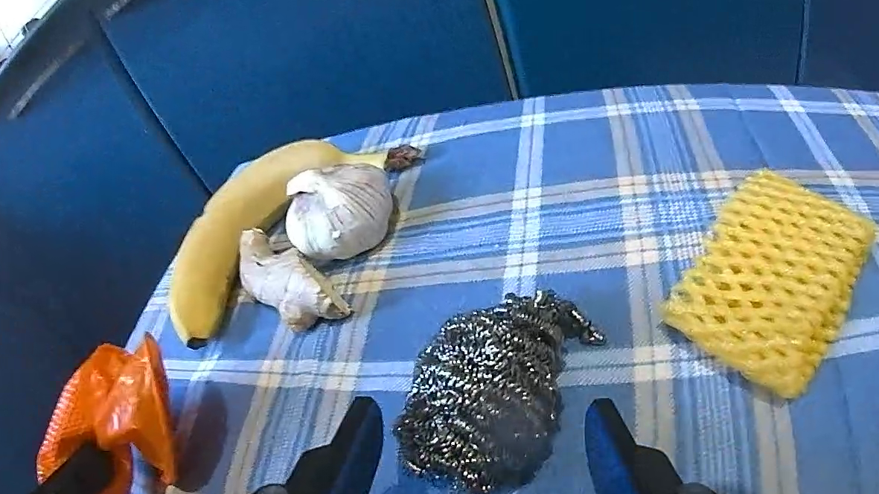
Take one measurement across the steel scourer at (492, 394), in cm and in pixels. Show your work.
Actual size ≈ 4.4 cm
Opposite edges: (418, 359), (559, 426)
Apparent size = √((559 − 418)² + (426 − 359)²) = 156 px
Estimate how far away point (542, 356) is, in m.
0.13
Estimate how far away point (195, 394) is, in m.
0.18
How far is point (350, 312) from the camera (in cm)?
18.8
